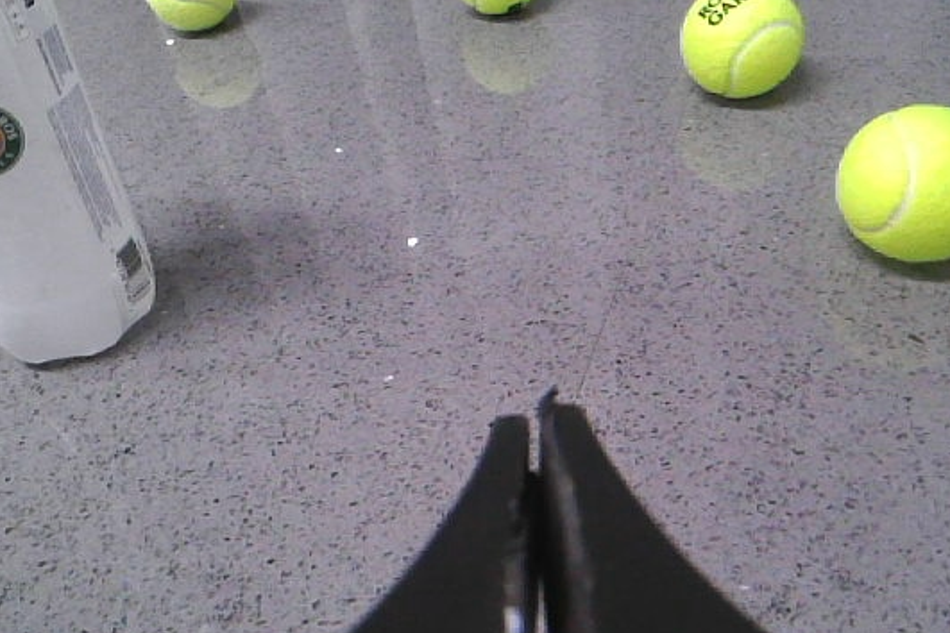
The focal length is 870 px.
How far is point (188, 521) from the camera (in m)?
0.305
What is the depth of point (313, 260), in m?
0.421
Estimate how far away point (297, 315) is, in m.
0.389
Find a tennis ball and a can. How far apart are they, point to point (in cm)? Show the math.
Tennis ball: pixel (925, 174), depth ≈ 34.6 cm
Can: pixel (54, 265), depth ≈ 34.3 cm
Offset across the image ≈ 34.2 cm
Depth offset = 34.6 - 34.3 = 0.3 cm
Distance = sqrt(offset across the image^2 + depth offset^2) = sqrt(34.2^2 + 0.3^2) = 34.2 cm
